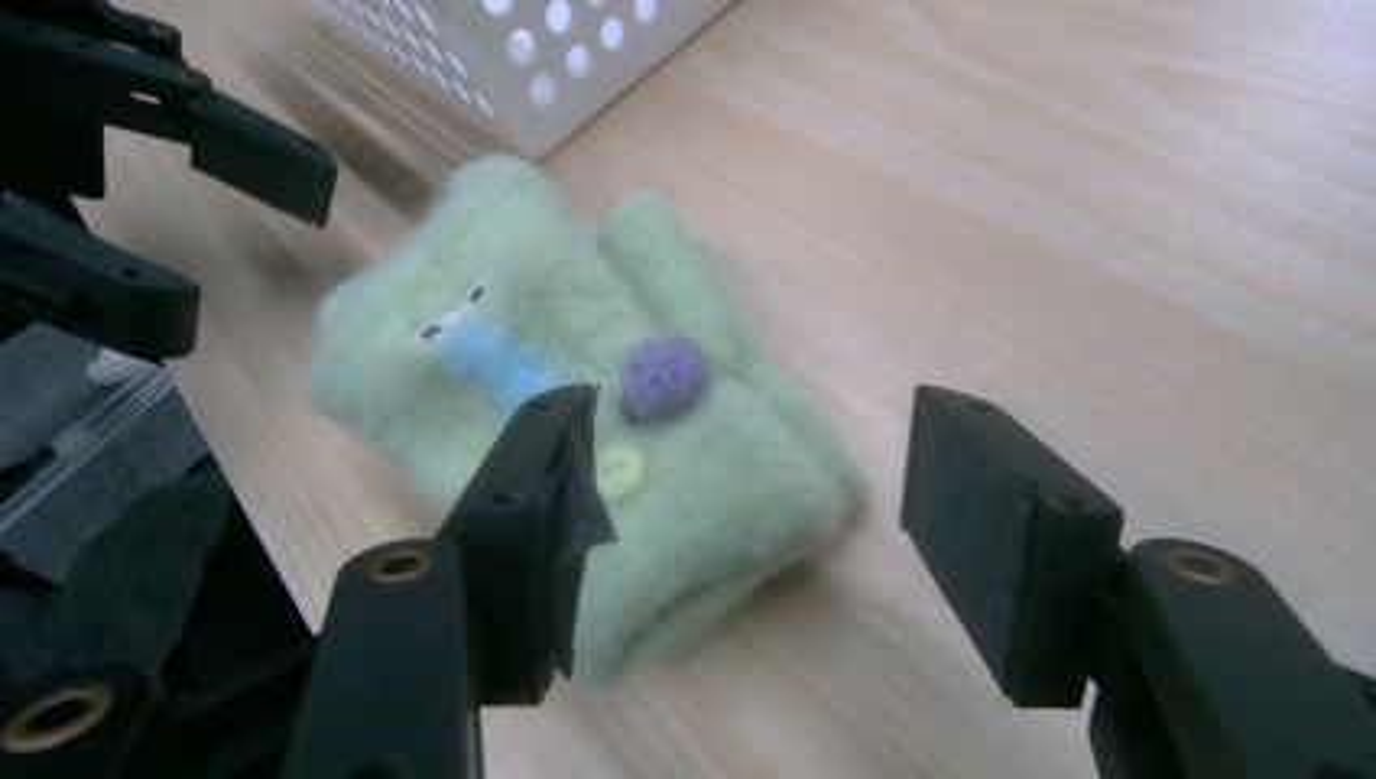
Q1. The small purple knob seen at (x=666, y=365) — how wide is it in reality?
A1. 0.7 in

